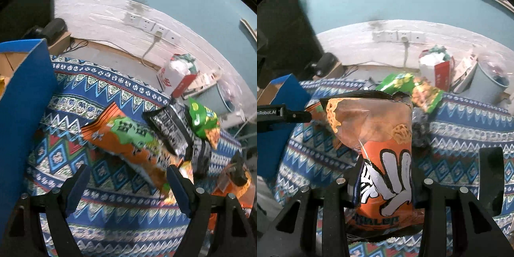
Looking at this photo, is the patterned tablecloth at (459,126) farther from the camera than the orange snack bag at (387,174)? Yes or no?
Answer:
Yes
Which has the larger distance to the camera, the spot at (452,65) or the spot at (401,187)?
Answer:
the spot at (452,65)
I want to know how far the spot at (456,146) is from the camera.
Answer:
225 mm.
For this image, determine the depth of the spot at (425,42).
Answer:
I'd estimate 592 mm.
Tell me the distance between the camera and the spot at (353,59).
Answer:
Looks like 884 mm.
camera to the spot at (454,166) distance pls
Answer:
210 mm from the camera.
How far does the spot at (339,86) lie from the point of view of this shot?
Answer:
Maybe 319 mm.
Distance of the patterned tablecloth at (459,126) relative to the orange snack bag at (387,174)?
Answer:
222 mm or so.
